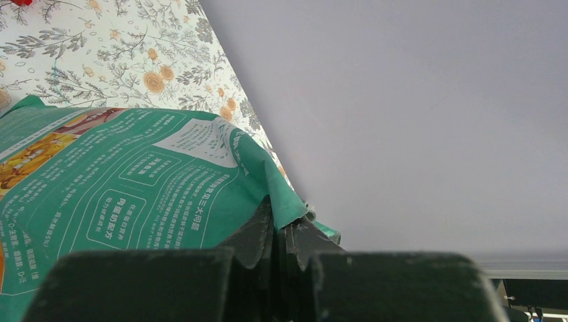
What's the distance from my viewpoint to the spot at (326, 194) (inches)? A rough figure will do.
34 in.
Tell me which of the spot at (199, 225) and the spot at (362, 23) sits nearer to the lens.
That's the spot at (199, 225).
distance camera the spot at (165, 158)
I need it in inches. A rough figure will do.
Its depth is about 7 in.
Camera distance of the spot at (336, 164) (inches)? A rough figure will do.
Approximately 31 in.
